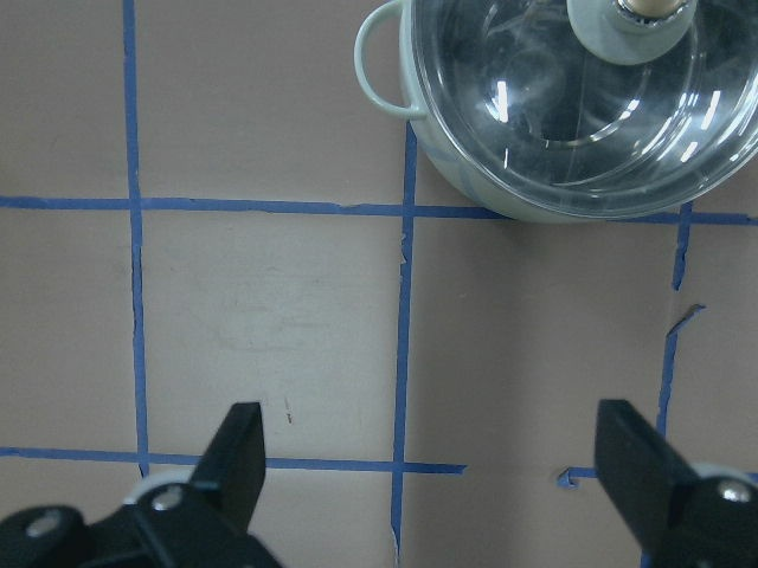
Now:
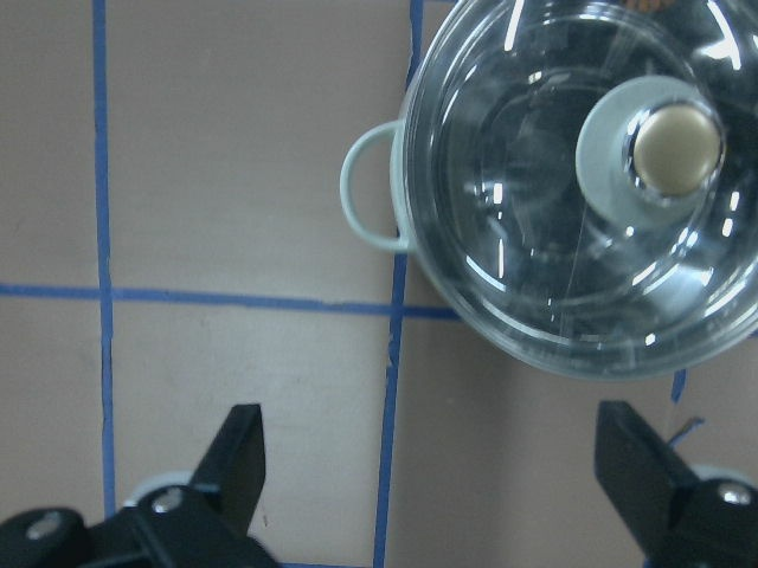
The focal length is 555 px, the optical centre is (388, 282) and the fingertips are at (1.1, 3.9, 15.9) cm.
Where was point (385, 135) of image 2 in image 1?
[395, 7]
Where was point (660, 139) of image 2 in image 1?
out of view
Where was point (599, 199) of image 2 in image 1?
[590, 38]
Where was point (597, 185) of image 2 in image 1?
[587, 25]
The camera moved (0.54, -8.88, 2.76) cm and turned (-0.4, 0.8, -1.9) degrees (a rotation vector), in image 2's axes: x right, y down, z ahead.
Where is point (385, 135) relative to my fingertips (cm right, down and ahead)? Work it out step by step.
Match in image 1: (395, 7)
Lens distortion: small
With the camera's turn undone = (395, 7) rotated by (0.4, -0.8, 1.9) degrees = (396, 2)
Disparity in y = 2 − 135 = -133 px
Pixels from centre = 2 − 282 = -280 px
Depth = (focal length × move down − pixels from centre × move ahead) / disparity = (555 × (-8.88) − (-280) × 2.76) / (-133) = (-4928.4 − (-772.8)) / (-133) = -4155.6 / (-133) = 31.2 cm
Right of the camera = (x − centre x) × depth / focal length = (385 − 388) × 31.2 / 555 = -0.2 cm
Down from the camera = (y − centre y) × depth / focal length = (135 − 282) × 31.2 / 555 = -8.3 cm
Offset = (right, down, depth) − fingertips = (-0.2, -8.3, 31.2) − (1.1, 3.9, 15.9) = (-1.3, -12.2, 15.3) cm
Between the fingers? no
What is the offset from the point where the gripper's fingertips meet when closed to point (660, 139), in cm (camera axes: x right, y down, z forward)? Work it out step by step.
Match in image 1: out of view, so can't triangulate
Depth by eye ≈ 24.1 cm
Right of the camera = (x − centre x) × depth / focal length = (660 − 388) × 24.1 / 555 = 11.8 cm
Down from the camera = (y − centre y) × depth / focal length = (139 − 282) × 24.1 / 555 = -6.2 cm
Offset = (right, down, depth) − fingertips = (11.8, -6.2, 24.1) − (1.1, 3.9, 15.9) = (10.7, -10.1, 8.2) cm
Between the fingers? no
